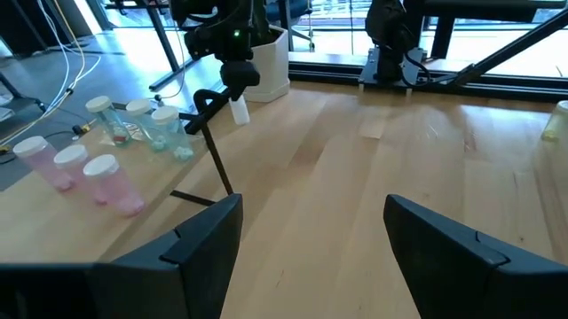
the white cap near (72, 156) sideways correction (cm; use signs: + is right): -20.9
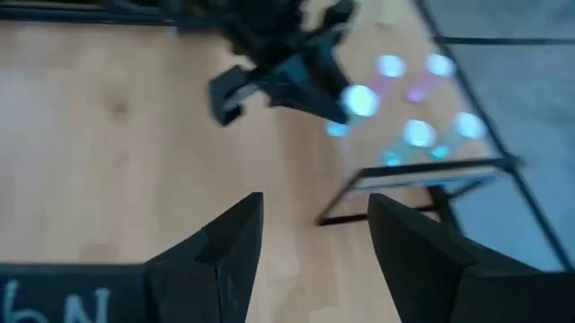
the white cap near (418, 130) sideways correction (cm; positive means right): 11.7
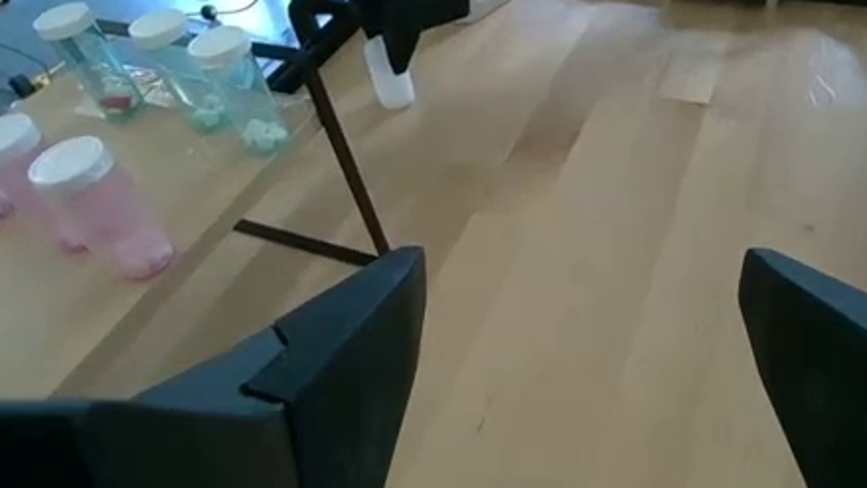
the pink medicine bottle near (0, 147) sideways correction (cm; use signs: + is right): -21.8
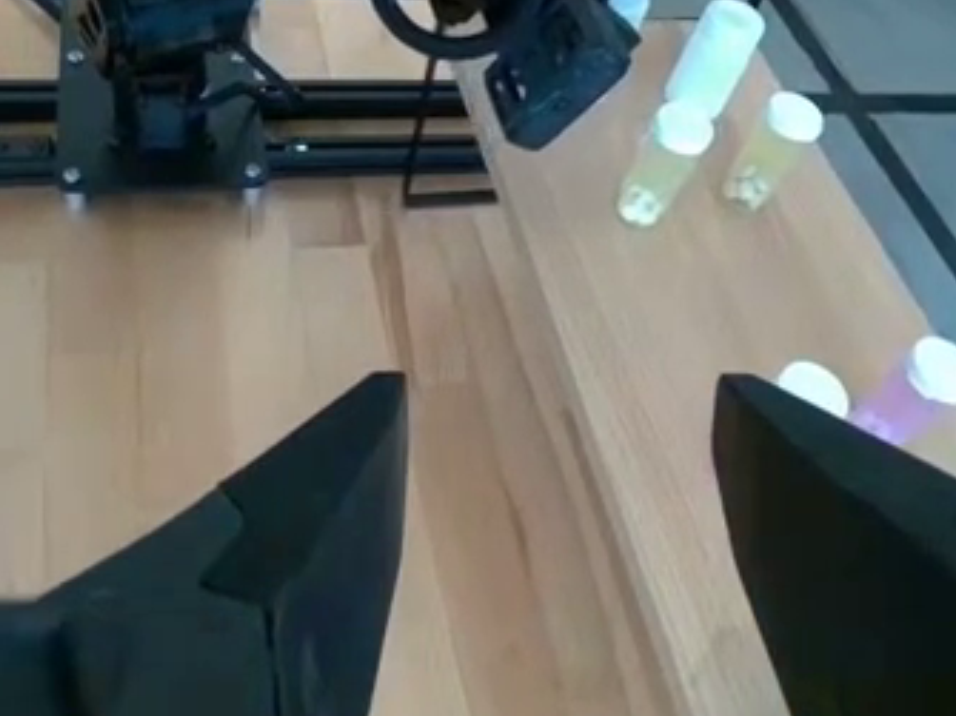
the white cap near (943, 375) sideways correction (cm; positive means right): 17.4
